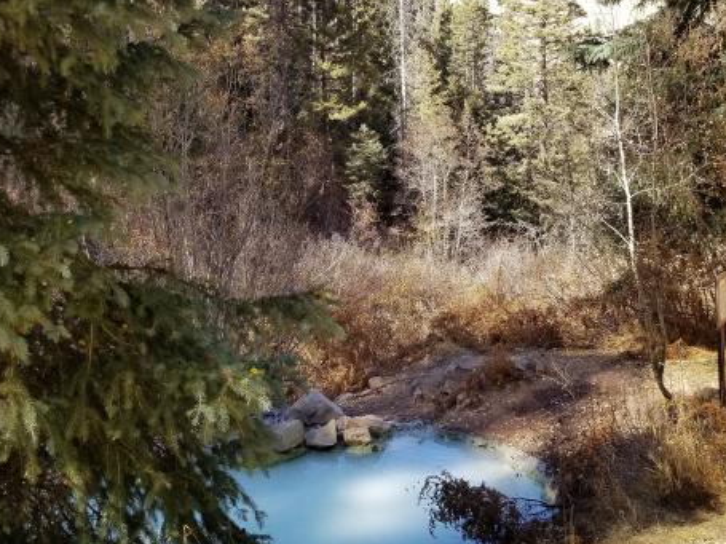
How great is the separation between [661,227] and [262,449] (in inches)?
307

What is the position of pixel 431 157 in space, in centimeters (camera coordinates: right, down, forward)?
(228, -385, 2430)

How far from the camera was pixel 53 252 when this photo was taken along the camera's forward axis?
275 centimetres

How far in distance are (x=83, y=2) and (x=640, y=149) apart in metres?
7.96

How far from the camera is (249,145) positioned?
10.0 meters

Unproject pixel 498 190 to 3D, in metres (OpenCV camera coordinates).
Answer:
(5.07, -3.07, 27.49)

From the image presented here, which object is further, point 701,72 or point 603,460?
point 701,72

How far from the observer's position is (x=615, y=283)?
34.0 feet

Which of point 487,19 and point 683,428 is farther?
point 487,19

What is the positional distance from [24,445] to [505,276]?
1252 centimetres

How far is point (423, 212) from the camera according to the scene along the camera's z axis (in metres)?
24.0

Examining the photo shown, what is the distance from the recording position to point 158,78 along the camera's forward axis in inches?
133

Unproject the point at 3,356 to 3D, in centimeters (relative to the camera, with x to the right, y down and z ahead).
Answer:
(-161, 38, 322)

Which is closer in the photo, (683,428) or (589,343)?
(683,428)

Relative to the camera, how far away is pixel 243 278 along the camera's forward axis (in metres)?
9.81

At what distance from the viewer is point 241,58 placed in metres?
13.3

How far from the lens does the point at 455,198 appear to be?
2357 cm

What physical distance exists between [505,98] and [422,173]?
11.2 meters

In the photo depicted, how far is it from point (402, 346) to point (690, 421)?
707 centimetres

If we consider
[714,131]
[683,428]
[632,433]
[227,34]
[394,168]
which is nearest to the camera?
[227,34]

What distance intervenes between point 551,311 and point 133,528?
9.52 metres

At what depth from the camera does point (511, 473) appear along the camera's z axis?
8.13m

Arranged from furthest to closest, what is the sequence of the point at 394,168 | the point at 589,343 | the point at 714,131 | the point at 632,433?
the point at 394,168, the point at 589,343, the point at 714,131, the point at 632,433
